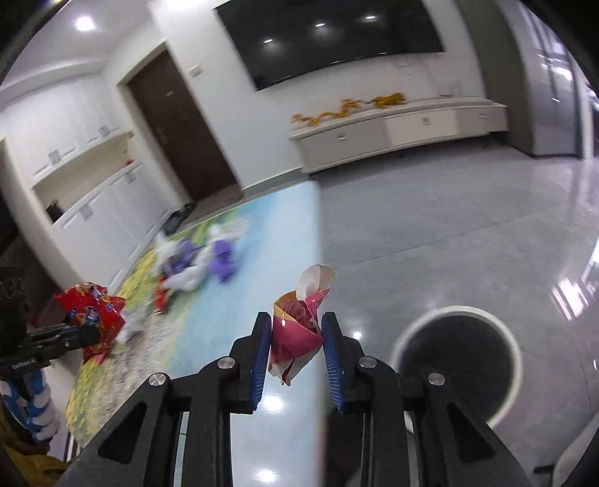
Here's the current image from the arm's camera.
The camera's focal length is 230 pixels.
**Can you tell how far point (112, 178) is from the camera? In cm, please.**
It's 165.9 centimeters away.

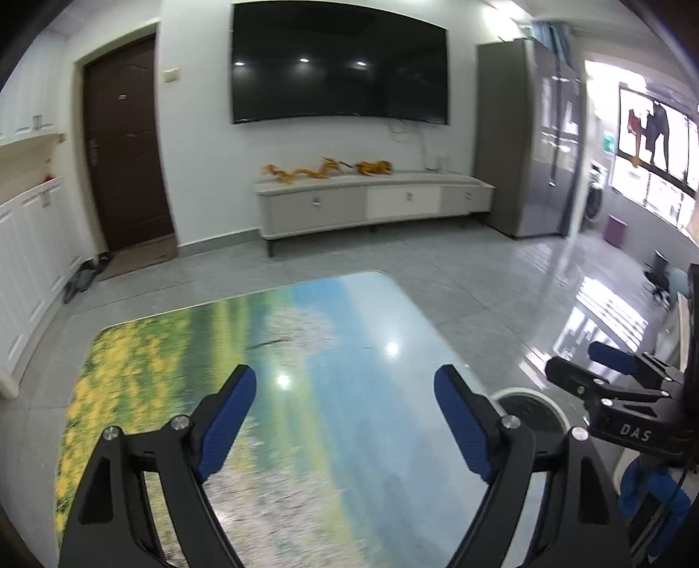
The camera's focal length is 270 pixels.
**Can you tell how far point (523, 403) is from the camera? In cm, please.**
It's 48.8 centimeters away.

